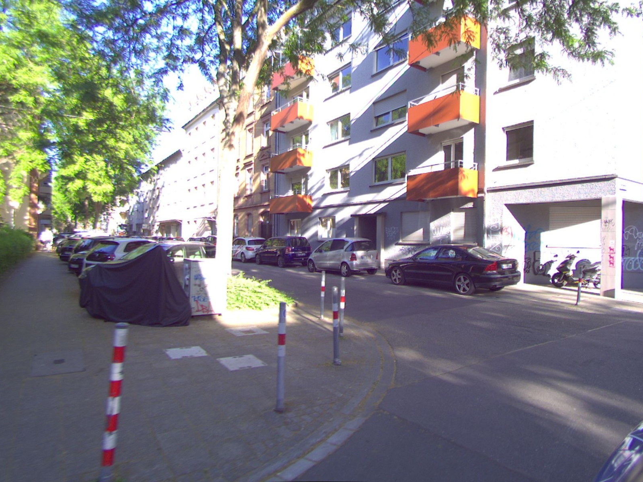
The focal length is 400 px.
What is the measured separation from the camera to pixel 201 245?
12724 millimetres

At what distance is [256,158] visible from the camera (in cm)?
3189

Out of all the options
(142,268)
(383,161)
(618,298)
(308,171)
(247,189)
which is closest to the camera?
(142,268)

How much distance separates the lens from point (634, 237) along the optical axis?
1361cm

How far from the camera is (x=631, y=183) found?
11.9m

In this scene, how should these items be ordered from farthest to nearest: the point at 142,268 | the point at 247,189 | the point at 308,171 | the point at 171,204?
1. the point at 171,204
2. the point at 247,189
3. the point at 308,171
4. the point at 142,268

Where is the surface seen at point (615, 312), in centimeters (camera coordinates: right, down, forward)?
(659, 155, 898)

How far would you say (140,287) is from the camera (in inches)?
270

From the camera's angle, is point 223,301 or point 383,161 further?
point 383,161

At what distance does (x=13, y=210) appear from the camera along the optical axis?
33647 millimetres

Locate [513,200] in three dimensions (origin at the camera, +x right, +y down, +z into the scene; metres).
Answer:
(6.80, -1.39, 14.13)

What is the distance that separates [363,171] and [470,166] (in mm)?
6986

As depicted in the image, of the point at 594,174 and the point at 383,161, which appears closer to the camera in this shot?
the point at 594,174

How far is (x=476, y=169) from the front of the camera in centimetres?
1506

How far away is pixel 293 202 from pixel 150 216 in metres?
49.6

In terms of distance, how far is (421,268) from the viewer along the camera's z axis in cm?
1311

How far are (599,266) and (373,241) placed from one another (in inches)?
315

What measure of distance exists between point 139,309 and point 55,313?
1838mm

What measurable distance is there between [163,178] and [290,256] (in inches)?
1736

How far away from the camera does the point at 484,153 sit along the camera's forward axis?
15070 millimetres

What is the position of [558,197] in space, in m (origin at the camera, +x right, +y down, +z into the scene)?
(7.66, -1.35, 12.92)

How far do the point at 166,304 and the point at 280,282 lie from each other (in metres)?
8.13

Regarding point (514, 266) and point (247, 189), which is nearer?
point (514, 266)
